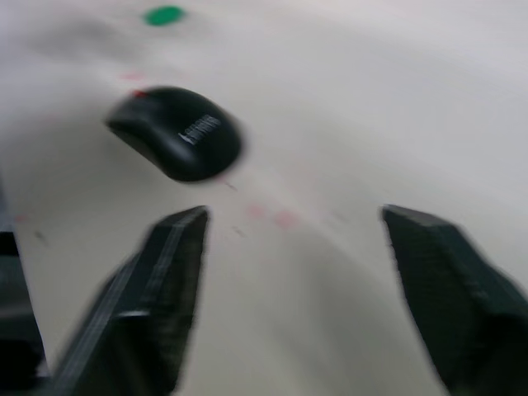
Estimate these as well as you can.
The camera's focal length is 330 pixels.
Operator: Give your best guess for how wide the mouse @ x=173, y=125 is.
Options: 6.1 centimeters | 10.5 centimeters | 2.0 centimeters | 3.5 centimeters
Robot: 6.1 centimeters
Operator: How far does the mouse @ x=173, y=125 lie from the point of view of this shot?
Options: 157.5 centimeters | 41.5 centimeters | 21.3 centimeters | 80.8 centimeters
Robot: 21.3 centimeters
